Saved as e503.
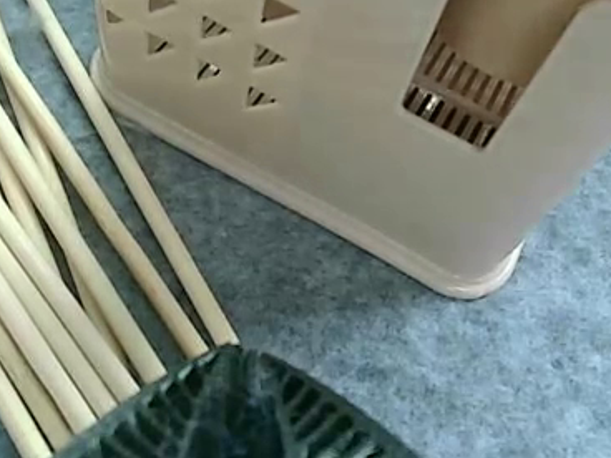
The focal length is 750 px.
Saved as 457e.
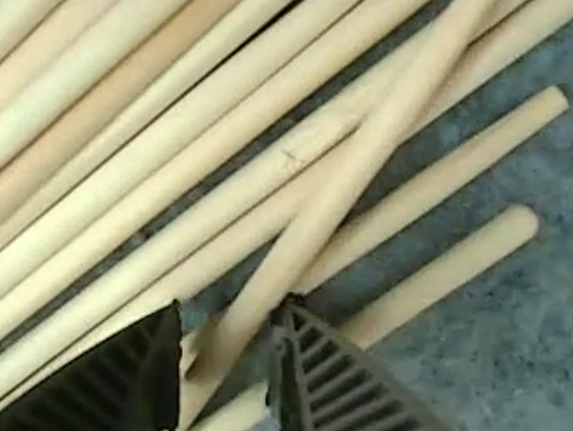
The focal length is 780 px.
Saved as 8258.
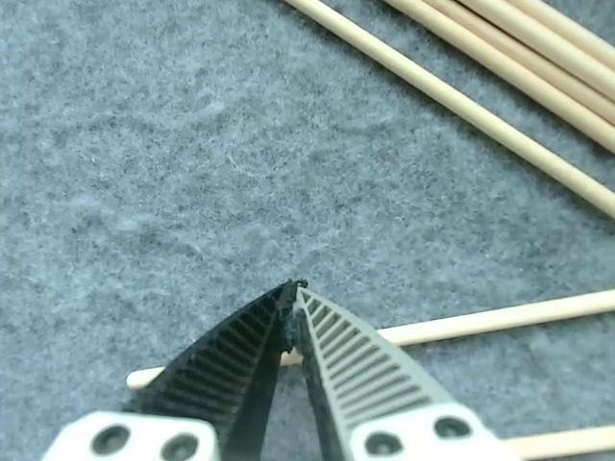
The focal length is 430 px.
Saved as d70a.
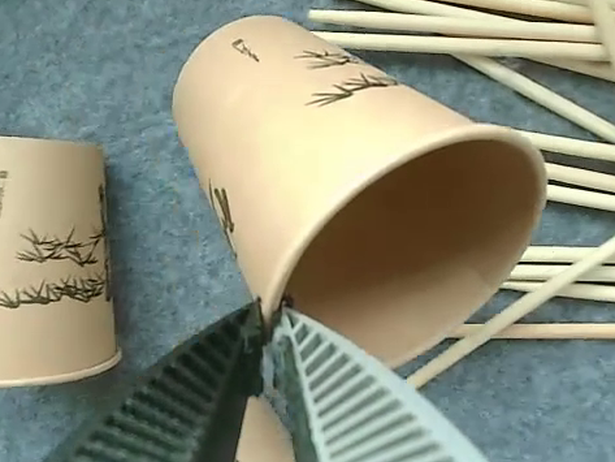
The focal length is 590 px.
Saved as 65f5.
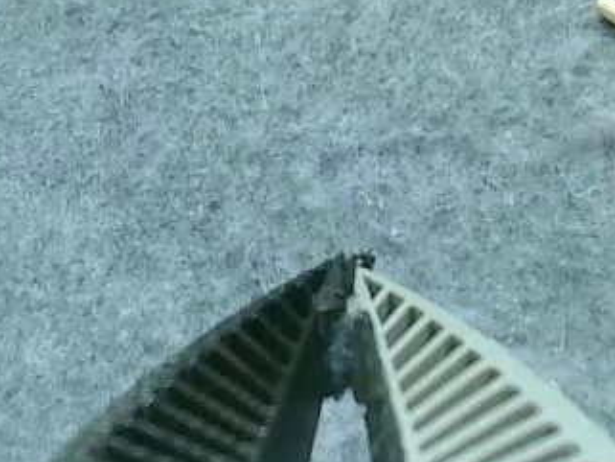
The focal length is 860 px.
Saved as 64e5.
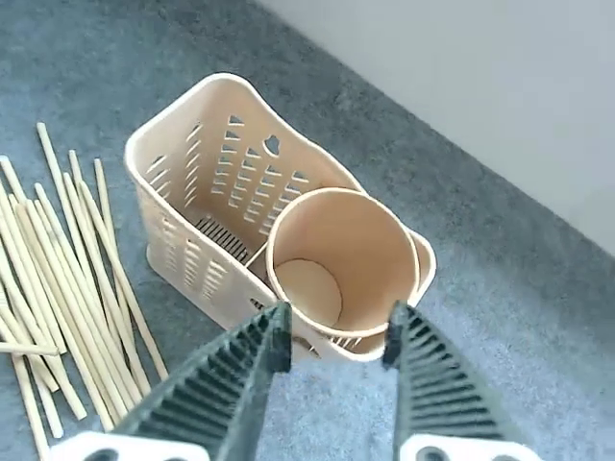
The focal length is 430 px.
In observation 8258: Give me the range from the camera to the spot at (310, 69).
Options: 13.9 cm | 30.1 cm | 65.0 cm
13.9 cm
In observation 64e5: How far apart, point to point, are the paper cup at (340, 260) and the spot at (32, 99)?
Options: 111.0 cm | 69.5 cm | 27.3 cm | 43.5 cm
27.3 cm
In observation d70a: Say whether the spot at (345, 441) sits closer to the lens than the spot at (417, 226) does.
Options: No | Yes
Yes
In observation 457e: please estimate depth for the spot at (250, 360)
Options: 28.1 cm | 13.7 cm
13.7 cm
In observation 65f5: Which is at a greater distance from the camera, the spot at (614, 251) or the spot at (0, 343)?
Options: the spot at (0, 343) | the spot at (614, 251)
the spot at (0, 343)
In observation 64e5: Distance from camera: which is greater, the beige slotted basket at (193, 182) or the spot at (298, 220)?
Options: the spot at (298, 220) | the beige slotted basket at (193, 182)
the beige slotted basket at (193, 182)
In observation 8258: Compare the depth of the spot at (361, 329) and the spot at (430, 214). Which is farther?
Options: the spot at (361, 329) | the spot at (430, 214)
the spot at (430, 214)
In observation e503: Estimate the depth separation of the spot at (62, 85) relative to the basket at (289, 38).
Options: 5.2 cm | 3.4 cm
5.2 cm
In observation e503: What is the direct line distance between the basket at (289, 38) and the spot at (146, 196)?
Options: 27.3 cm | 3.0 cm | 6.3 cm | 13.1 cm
6.3 cm
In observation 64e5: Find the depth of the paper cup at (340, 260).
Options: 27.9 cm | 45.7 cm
27.9 cm
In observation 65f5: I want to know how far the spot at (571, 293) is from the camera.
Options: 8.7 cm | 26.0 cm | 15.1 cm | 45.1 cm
15.1 cm
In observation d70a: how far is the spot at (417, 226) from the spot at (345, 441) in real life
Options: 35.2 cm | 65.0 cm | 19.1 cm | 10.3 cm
10.3 cm
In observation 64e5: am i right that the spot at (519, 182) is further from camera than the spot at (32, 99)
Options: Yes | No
Yes
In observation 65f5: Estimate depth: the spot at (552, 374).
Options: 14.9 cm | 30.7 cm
14.9 cm
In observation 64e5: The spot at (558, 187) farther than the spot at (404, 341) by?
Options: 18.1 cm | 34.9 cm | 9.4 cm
34.9 cm
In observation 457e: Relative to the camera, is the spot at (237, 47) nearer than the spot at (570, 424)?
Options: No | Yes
Yes
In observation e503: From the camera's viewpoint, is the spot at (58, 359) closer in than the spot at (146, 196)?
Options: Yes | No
Yes
